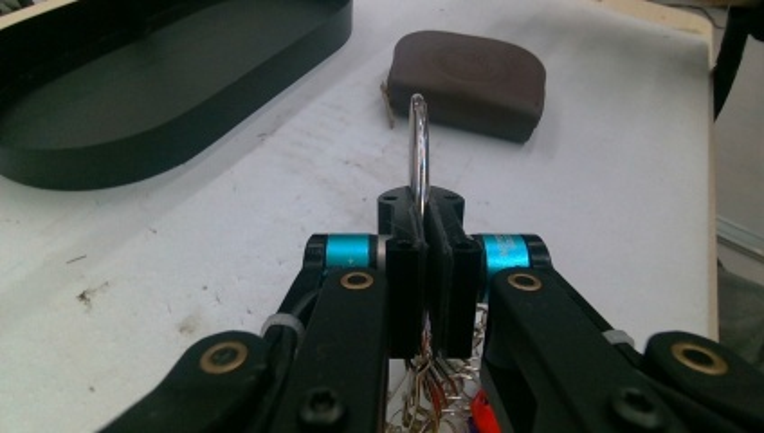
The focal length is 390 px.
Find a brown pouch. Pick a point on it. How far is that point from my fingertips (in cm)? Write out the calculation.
Where the fingertips would meet: pixel (415, 242), depth ≈ 11.4 cm
Brown pouch: pixel (478, 78), depth ≈ 25.6 cm
Ahead = object depth - fingertip depth = 25.6 - 11.4 = 14.2 cm
Right of the fingertips ≈ 5.4 cm
Down from the fingertips ≈ -9.8 cm
Total distance = √(ahead² + right² + down²) = √(14.2² + 5.4² + (-9.8)²) = 18.1 cm
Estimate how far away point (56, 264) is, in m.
0.184
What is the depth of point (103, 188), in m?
0.214
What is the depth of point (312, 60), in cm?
29.6
